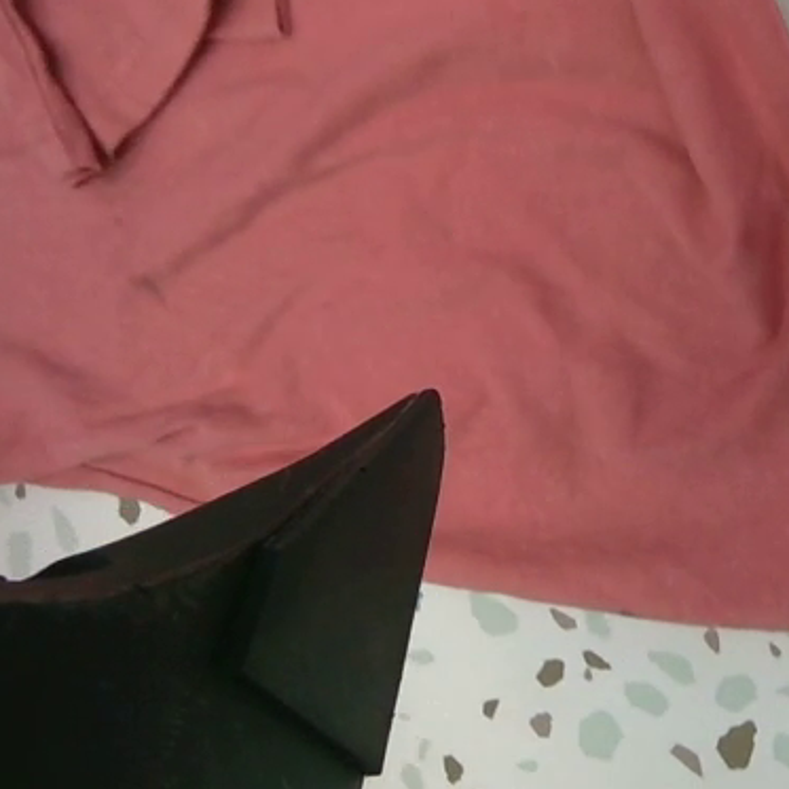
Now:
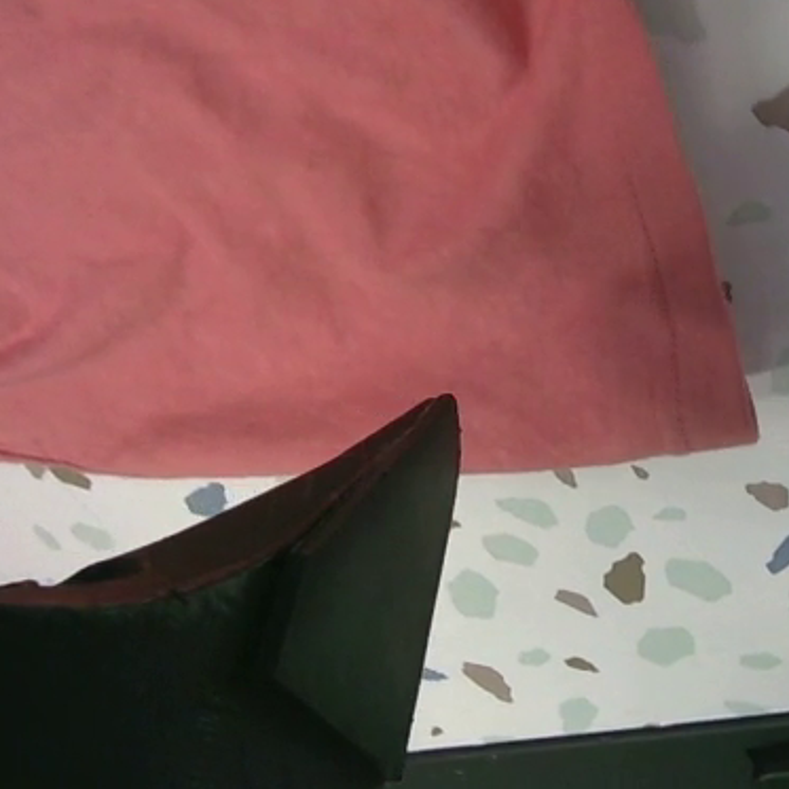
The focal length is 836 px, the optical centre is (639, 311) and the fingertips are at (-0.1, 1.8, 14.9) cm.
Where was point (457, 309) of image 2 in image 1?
[675, 491]
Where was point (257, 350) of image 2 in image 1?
[503, 490]
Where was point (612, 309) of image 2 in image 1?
out of view
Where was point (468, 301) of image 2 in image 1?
[686, 487]
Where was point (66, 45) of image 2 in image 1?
[461, 259]
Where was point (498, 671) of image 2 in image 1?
out of view
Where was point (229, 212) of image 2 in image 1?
[529, 389]
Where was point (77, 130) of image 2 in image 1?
[442, 311]
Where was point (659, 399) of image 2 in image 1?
out of view
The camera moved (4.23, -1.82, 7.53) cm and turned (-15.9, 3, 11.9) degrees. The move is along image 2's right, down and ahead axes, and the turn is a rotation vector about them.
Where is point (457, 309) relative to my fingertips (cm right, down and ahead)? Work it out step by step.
Match in image 1: (675, 491)
Lens distortion: small
Without the rotation = (675, 491) rotated by (15.9, -3, -11.9) degrees = (643, 251)
Disparity in x = 643 - 457 = 186 px
Pixels from centre = 643 - 639 = 4 px
Depth = (focal length * move right - pixels from centre * move ahead) / disparity = (836 * 4.23 - 4 * 7.53) / 186 = (3536.28 - 30.12) / 186 = 3506.16 / 186 = 18.9 cm
Right of the camera = (x - centre x) * depth / focal length = (457 - 639) * 18.9 / 836 = -4.1 cm
Down from the camera = (y - centre y) * depth / focal length = (309 - 311) * 18.9 / 836 = 0.0 cm
Offset = (right, down, depth) - fingertips = (-4.1, 0.0, 18.9) - (-0.1, 1.8, 14.9) = (-4.0, -1.8, 4.0) cm
If I closed now, would that point be between the fingertips? no
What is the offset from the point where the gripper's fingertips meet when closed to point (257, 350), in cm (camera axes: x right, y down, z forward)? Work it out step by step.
Match in image 1: (503, 490)
Lens distortion: small
Without the rotation = (503, 490) rotated by (15.9, -3, -11.9) degrees = (477, 286)
Disparity in x = 477 - 257 = 220 px
Pixels from centre = 477 - 639 = -162 px
Depth = (focal length * move right - pixels from centre * move ahead) / disparity = (836 * 4.23 - (-162) * 7.53) / 220 = (3536.28 - (-1219.86)) / 220 = 4756.14 / 220 = 21.6 cm
Right of the camera = (x - centre x) * depth / focal length = (257 - 639) * 21.6 / 836 = -9.9 cm
Down from the camera = (y - centre y) * depth / focal length = (350 - 311) * 21.6 / 836 = 1.0 cm
Offset = (right, down, depth) - fingertips = (-9.9, 1.0, 21.6) - (-0.1, 1.8, 14.9) = (-9.8, -0.8, 6.7) cm
If I closed now, would that point be between the fingertips? no
